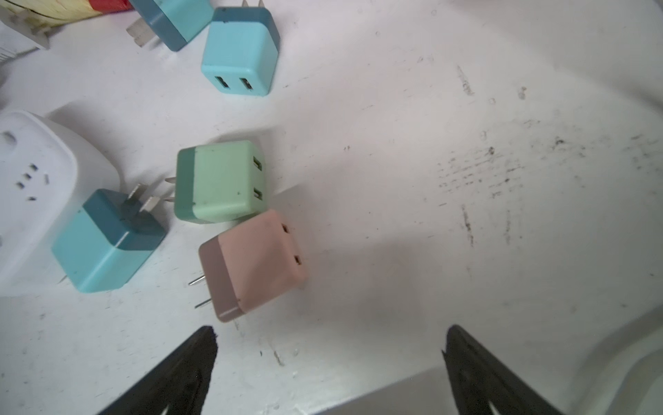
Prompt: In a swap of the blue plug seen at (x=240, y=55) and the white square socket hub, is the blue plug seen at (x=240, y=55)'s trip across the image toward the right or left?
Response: Left.

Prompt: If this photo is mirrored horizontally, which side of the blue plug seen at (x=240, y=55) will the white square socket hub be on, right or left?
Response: Right.

